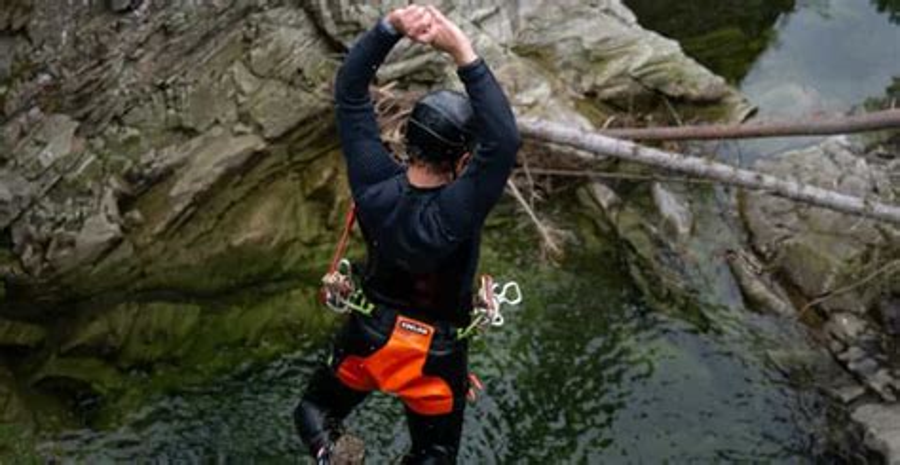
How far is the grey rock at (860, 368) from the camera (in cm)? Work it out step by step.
Edge pixels: (850, 370), (877, 362)
Actual size ≈ 22.1 cm
Apparent size = √((877 - 850)² + (370 - 362)²) = 28 px
Focal length ≈ 1040 px
Distance = focal length · actual size / apparent size = 1040 · 22.1 / 28 = 820.9 cm
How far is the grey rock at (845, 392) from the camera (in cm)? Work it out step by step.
Edge pixels: (830, 395), (866, 389)
Actual size ≈ 27.4 cm
Apparent size = √((866 - 830)² + (395 - 389)²) = 36 px
Distance = focal length · actual size / apparent size = 1040 · 27.4 / 36 = 791.6 cm
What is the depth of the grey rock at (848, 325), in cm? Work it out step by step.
Edge pixels: (829, 315), (864, 332)
Actual size ≈ 31.8 cm
Apparent size = √((864 - 829)² + (332 - 315)²) = 39 px
Distance = focal length · actual size / apparent size = 1040 · 31.8 / 39 = 848.0 cm
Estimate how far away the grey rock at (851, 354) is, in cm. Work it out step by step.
Edge pixels: (837, 358), (866, 351)
Actual size ≈ 23.3 cm
Apparent size = √((866 - 837)² + (358 - 351)²) = 30 px
Distance = focal length · actual size / apparent size = 1040 · 23.3 / 30 = 807.7 cm
